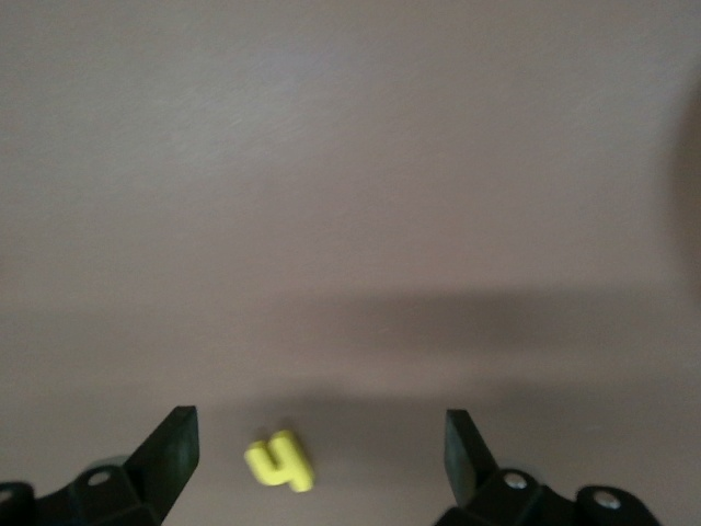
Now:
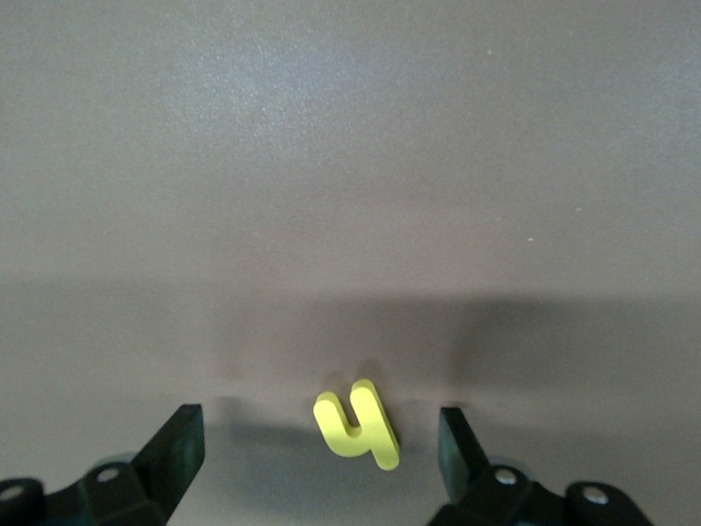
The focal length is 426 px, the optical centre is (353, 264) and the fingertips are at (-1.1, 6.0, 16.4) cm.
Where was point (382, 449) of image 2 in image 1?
[297, 478]
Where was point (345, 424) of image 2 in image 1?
[269, 463]
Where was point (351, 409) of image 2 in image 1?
[274, 452]
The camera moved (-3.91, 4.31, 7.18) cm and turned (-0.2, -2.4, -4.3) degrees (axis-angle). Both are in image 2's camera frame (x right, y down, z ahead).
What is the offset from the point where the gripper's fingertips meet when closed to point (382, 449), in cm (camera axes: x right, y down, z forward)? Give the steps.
Same point in image 1: (297, 478)
Lens distortion: small
Corrected for the turn = (297, 478) rotated by (0.2, 2.4, 4.3) degrees = (299, 471)
Shift in x = 299 - 382 = -83 px
Pixels from centre = 299 - 353 = -54 px
Depth = (focal length * move right - pixels from centre * move ahead) / shift = (426 * (-3.91) - (-54) * 7.18) / (-83) = (-1665.66 - (-387.72)) / (-83) = -1277.94 / (-83) = 15.4 cm
Right of the camera = (x - centre x) * depth / focal length = (382 - 353) * 15.4 / 426 = 1.0 cm
Down from the camera = (y - centre y) * depth / focal length = (449 - 264) * 15.4 / 426 = 6.7 cm
Offset = (right, down, depth) - fingertips = (1.0, 6.7, 15.4) - (-1.1, 6.0, 16.4) = (2.1, 0.7, -1.0) cm
Would the fingertips close on that exact spot? maybe
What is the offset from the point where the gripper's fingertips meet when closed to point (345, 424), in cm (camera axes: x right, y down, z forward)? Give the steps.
Same point in image 1: (269, 463)
Lens distortion: small
Corrected for the turn = (269, 463) rotated by (0.2, 2.4, 4.3) degrees = (273, 453)
Shift in x = 273 - 345 = -72 px
Pixels from centre = 273 - 353 = -80 px
Depth = (focal length * move right - pixels from centre * move ahead) / shift = (426 * (-3.91) - (-80) * 7.18) / (-72) = (-1665.66 - (-574.4)) / (-72) = -1091.26 / (-72) = 15.2 cm
Right of the camera = (x - centre x) * depth / focal length = (345 - 353) * 15.2 / 426 = -0.3 cm
Down from the camera = (y - centre y) * depth / focal length = (424 - 264) * 15.2 / 426 = 5.7 cm
Offset = (right, down, depth) - fingertips = (-0.3, 5.7, 15.2) - (-1.1, 6.0, 16.4) = (0.8, -0.3, -1.2) cm
Would the fingertips close on that exact spot? yes
